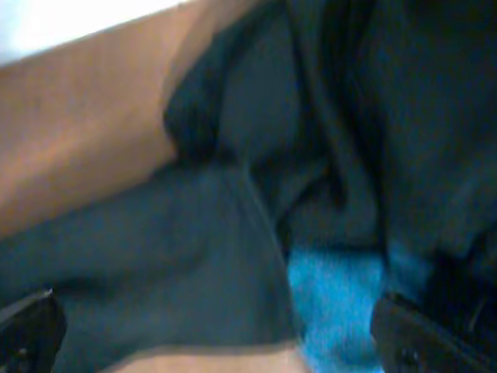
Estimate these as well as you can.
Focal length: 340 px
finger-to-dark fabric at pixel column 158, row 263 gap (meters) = 0.152
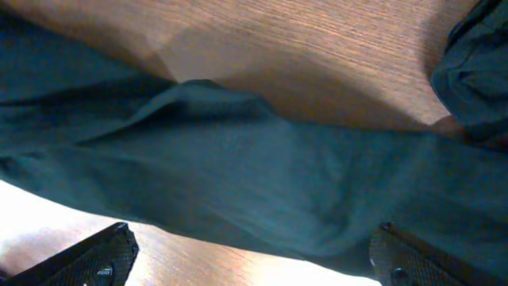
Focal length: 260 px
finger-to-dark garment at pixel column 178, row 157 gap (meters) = 0.223
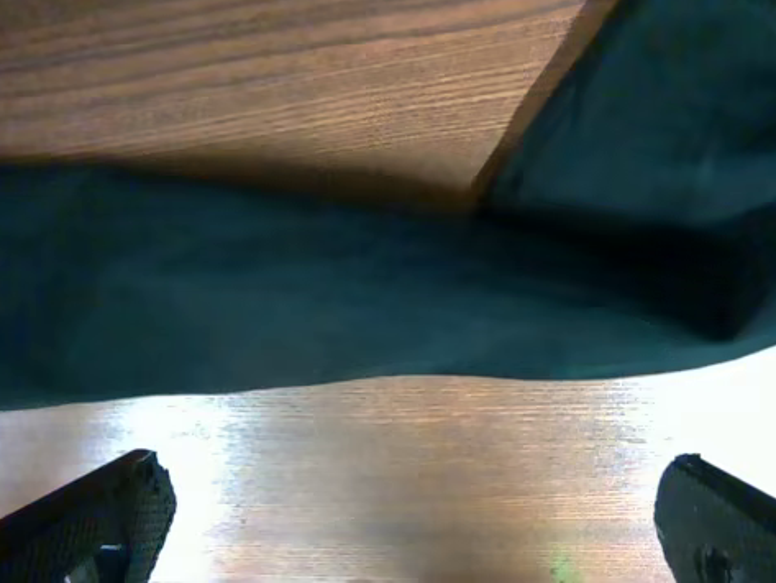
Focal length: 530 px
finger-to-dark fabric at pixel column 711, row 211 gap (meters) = 0.154
